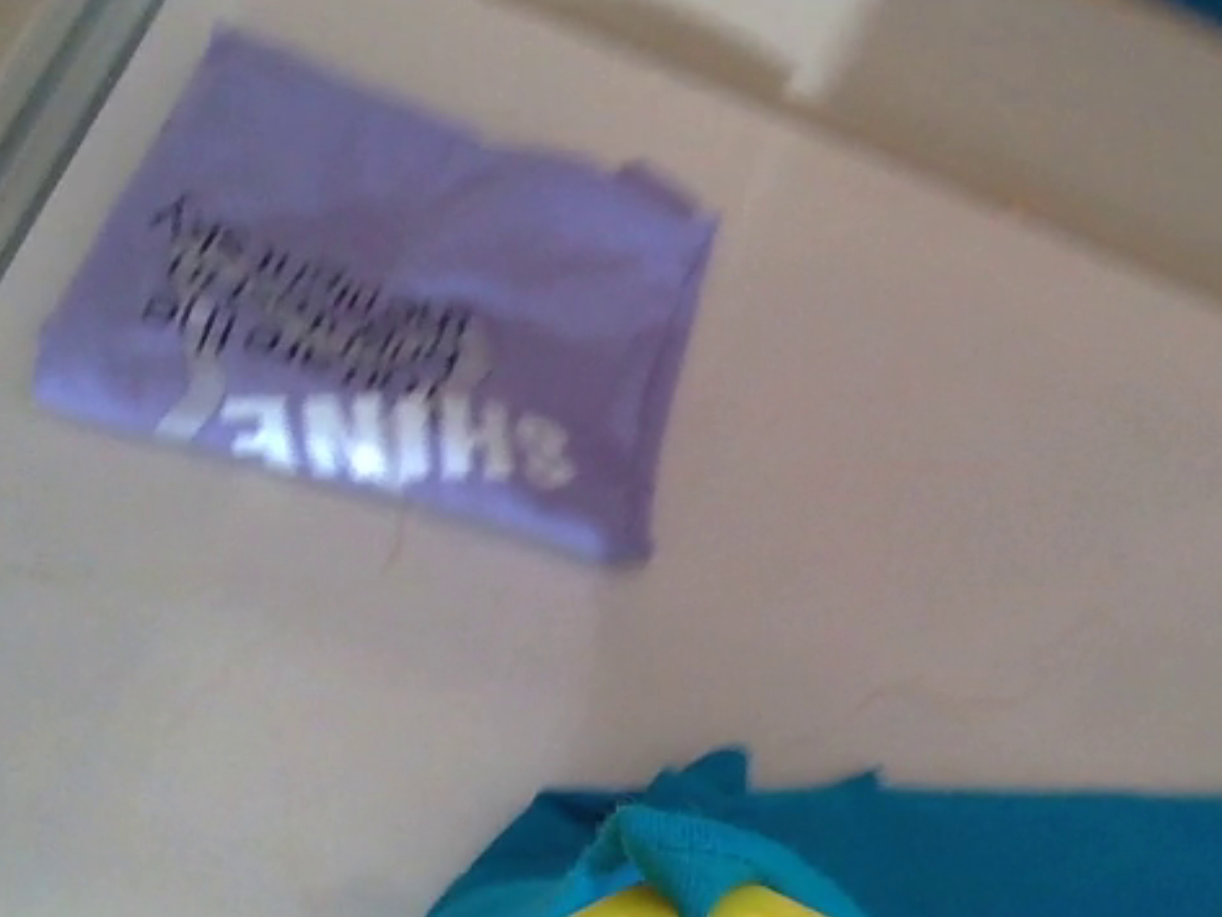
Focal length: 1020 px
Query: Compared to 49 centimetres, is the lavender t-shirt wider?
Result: no
